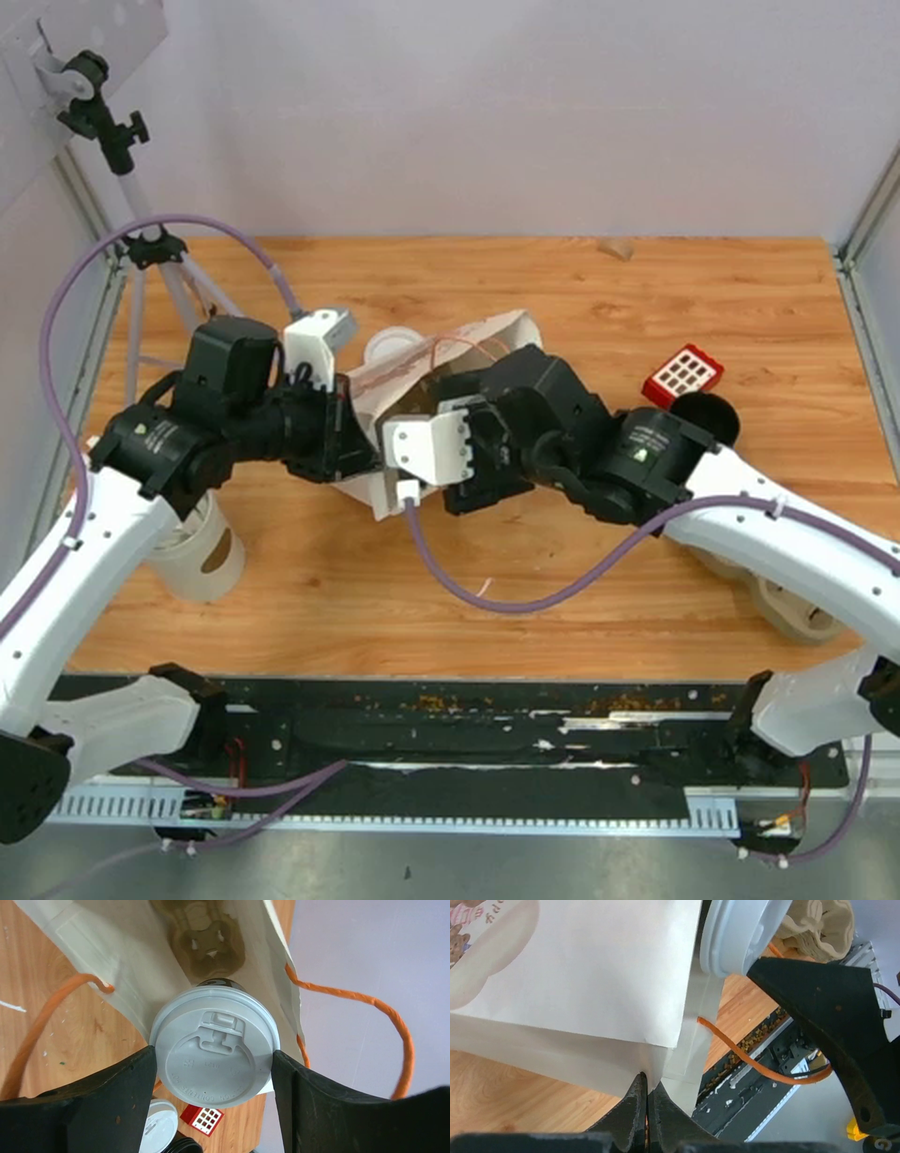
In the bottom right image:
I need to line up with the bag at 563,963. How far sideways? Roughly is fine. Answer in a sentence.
It comes to 33 mm left.
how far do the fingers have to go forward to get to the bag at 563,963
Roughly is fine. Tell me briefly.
Something like 16 mm.
